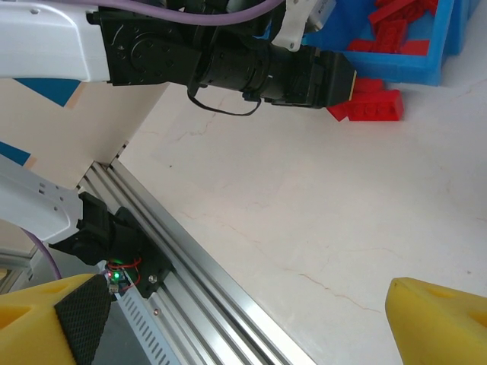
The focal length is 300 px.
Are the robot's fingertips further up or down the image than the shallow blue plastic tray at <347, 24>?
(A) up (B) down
B
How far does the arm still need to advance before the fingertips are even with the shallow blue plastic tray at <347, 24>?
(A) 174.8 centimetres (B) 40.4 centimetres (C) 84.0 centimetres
B
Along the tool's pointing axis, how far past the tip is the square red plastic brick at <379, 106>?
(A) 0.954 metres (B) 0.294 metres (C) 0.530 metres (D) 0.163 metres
B
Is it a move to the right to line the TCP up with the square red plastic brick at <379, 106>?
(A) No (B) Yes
B
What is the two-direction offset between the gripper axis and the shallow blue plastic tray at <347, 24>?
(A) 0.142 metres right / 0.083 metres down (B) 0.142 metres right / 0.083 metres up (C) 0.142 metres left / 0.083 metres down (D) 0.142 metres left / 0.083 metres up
B
